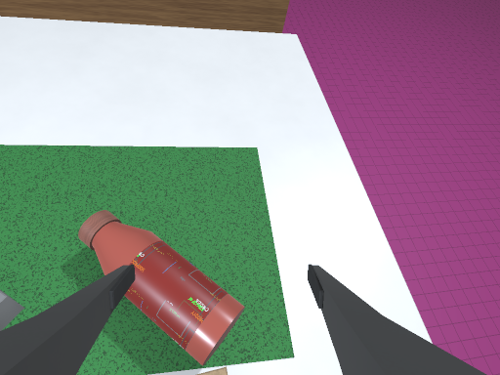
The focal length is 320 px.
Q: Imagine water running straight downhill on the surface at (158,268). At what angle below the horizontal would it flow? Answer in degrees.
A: 2 degrees
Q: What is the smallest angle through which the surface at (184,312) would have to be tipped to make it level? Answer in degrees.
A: 24 degrees
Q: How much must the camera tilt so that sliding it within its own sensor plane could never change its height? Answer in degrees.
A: 37 degrees
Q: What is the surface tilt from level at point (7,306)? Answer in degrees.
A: 90 degrees
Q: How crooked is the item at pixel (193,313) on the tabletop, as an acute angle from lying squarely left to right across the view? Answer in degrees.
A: 36 degrees
